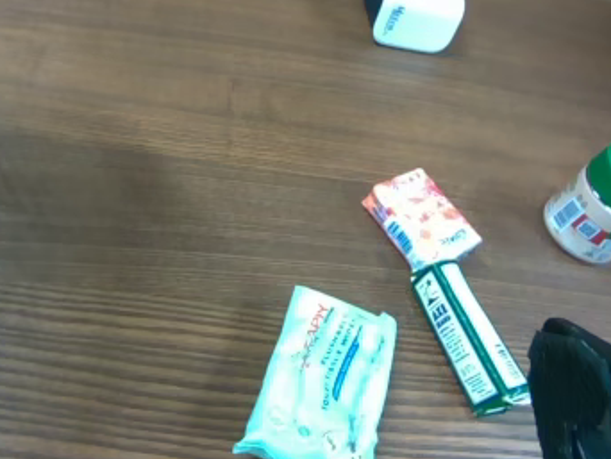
<question>In this picture, the green packet is left of the gripper or right?</question>
<answer>Right.</answer>
<question>From where the fingers are now, what move reaches the bag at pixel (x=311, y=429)? Give all three directions.</question>
<answer>Right by 4.0 cm, down by 19.7 cm and forward by 13.9 cm.</answer>
<question>Robot, how far forward along the gripper's pointing direction is the green packet from your fingertips?</question>
<answer>Approx. 18.7 cm.</answer>
